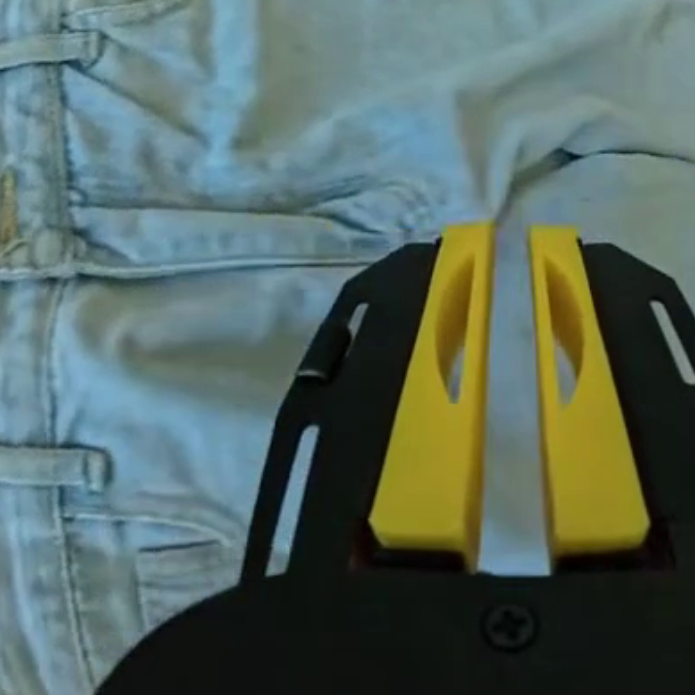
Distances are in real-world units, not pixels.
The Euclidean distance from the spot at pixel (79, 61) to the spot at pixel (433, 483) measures twenty-four centimetres.
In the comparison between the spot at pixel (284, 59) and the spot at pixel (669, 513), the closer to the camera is the spot at pixel (669, 513).
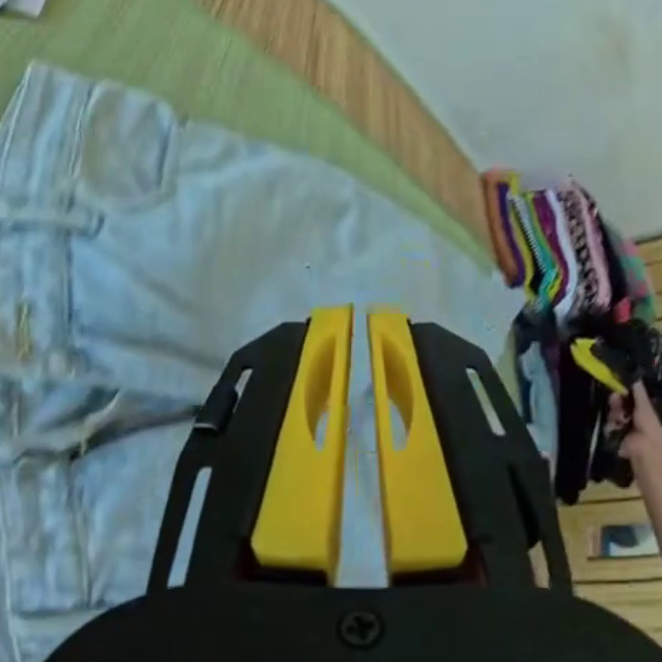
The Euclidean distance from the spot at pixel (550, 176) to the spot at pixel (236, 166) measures one hundred three centimetres.
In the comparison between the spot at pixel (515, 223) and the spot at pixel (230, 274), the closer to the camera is the spot at pixel (230, 274).
